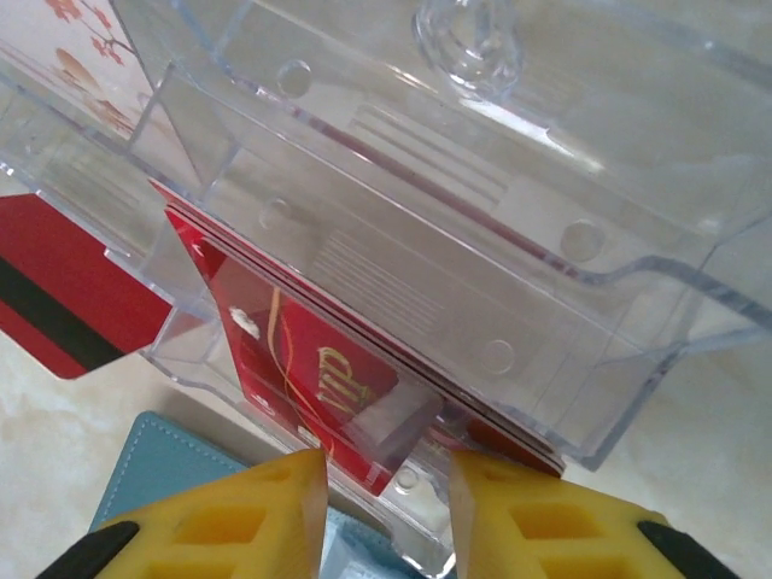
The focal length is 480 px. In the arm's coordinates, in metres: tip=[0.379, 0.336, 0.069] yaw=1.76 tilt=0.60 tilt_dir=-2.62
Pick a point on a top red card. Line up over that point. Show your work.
Top red card: pixel (308, 368)
Going straight down, the gripper lands at: (398, 462)
Gap right in the image: about -0.017 m
Gap up in the image: about 0.021 m
Image right, in the arm's axes = (cos(yaw), sin(yaw)) = (cos(1.76), sin(1.76)) = (-0.188, 0.982)
Image up, in the arm's axes = (-sin(yaw), cos(yaw)) = (-0.982, -0.188)
Move = gap right * image right + gap up * image up = -0.017 * (-0.188, 0.982) + 0.021 * (-0.982, -0.188) = (-0.017, -0.021) m
Goal = tip + move = (0.379, 0.336) + (-0.017, -0.021) = (0.362, 0.315) m
Length of the move = sqrt((-0.017)^2 + (-0.021)^2) = 0.027 m
Lined up before moving (within 0.02 m)? 0.027 >= 0.02, so no
